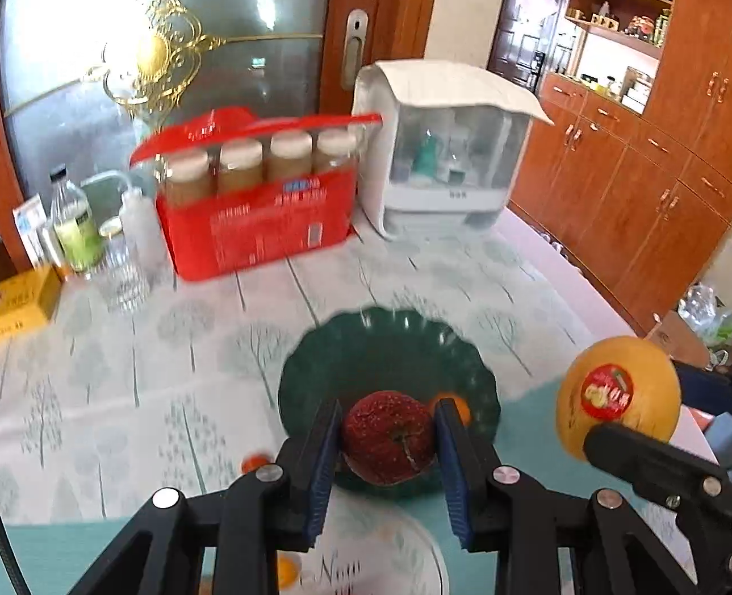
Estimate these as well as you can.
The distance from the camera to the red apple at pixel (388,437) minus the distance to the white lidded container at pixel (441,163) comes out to -41.3 centimetres.
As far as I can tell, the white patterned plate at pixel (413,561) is 25.3 centimetres from the camera.
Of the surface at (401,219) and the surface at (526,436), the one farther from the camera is the surface at (401,219).
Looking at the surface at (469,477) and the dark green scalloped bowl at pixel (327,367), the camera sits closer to the surface at (469,477).
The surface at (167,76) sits 41.7 centimetres from the camera.
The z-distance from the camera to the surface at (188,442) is 31.2 centimetres.
